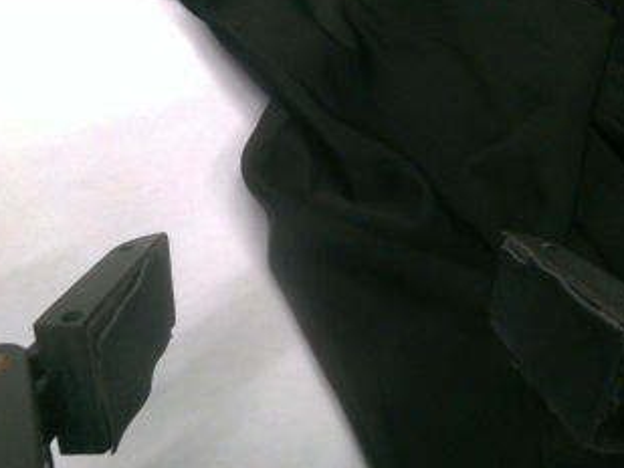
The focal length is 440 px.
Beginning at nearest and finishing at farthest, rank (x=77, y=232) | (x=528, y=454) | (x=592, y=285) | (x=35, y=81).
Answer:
(x=592, y=285)
(x=528, y=454)
(x=77, y=232)
(x=35, y=81)

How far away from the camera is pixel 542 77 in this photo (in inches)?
7.78

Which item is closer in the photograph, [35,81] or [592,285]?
[592,285]

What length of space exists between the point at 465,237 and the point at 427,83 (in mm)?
70

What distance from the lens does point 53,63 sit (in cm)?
16.6

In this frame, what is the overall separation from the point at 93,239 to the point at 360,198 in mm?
89

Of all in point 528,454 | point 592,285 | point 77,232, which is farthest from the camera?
point 77,232

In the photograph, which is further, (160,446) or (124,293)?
(160,446)

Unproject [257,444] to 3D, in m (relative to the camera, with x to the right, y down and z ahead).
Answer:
(-0.016, 0.060, 0.124)

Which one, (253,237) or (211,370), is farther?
(253,237)

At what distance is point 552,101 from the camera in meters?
0.19

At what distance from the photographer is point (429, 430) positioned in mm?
115

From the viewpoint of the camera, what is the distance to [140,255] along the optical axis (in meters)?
0.09

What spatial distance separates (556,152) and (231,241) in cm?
13.7

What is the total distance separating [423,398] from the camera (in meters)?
0.12

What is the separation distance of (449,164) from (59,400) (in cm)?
14.7

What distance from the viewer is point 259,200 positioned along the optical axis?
15.3 centimetres

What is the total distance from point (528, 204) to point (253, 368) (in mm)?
118

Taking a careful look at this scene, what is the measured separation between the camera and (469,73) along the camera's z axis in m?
0.19

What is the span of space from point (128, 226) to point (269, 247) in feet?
0.16

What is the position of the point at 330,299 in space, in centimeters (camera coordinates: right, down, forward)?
(0.5, 2.0, 13.3)

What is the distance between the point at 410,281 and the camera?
0.454 feet

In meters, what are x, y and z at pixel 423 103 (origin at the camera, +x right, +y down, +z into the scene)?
(0.044, -0.053, 0.179)
